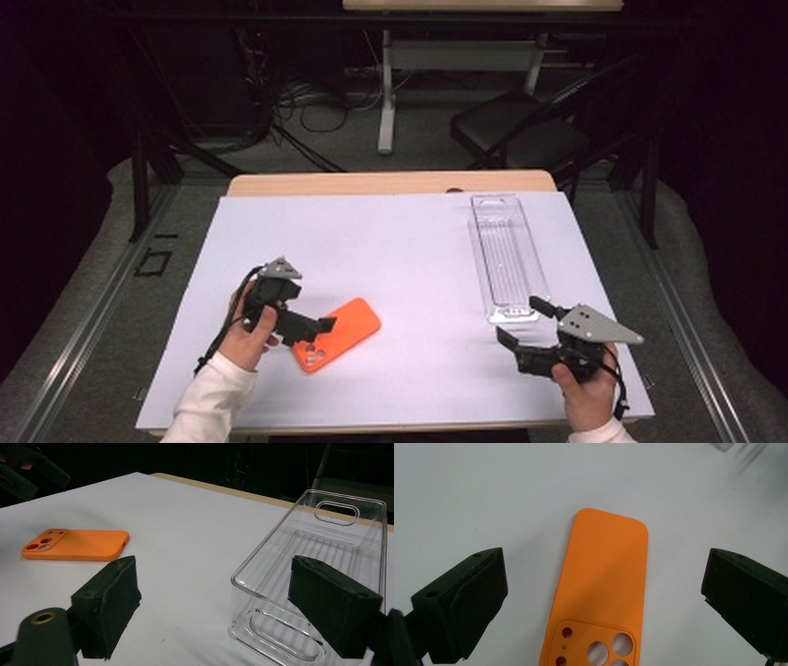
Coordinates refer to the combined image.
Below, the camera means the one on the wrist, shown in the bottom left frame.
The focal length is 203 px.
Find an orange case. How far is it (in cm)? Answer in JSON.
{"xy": [76, 543], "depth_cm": 31.8}
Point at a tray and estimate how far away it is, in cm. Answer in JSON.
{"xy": [316, 550], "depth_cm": 31.1}
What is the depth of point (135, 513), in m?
0.435
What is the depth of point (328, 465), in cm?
152.3
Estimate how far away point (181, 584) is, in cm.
25.9
